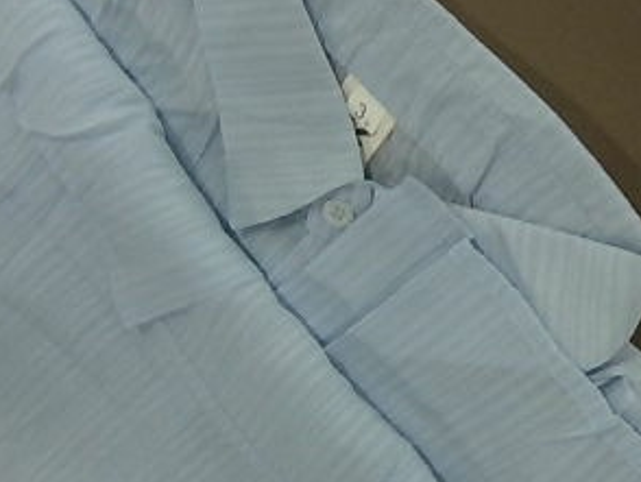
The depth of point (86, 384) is 452 millimetres.
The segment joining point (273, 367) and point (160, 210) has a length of 75 millimetres.
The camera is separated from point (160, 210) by 405 millimetres.
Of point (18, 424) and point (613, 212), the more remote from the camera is point (18, 424).
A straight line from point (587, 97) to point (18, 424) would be 300 millimetres long.
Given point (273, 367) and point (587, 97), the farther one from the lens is point (273, 367).
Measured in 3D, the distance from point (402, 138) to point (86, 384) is 189 millimetres.
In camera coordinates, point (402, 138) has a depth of 349 millimetres.
